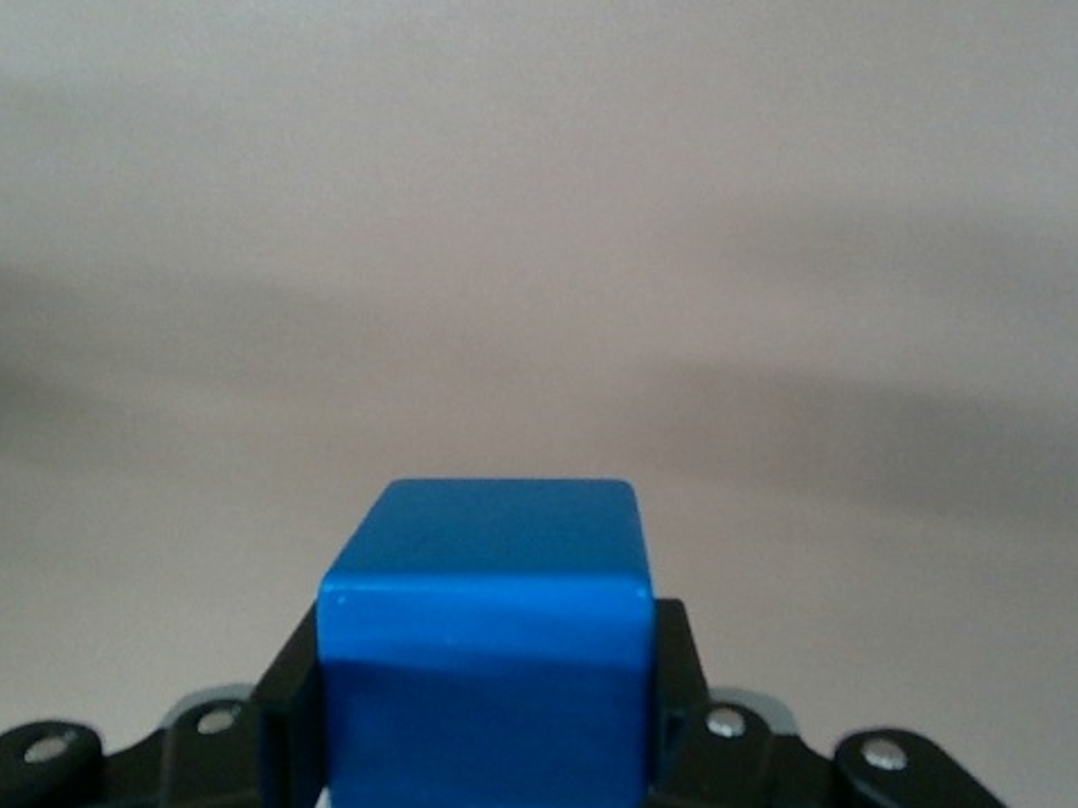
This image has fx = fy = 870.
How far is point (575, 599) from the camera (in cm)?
12.8
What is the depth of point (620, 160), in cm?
37.8
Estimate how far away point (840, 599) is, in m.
0.423
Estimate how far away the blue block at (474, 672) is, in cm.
13.1
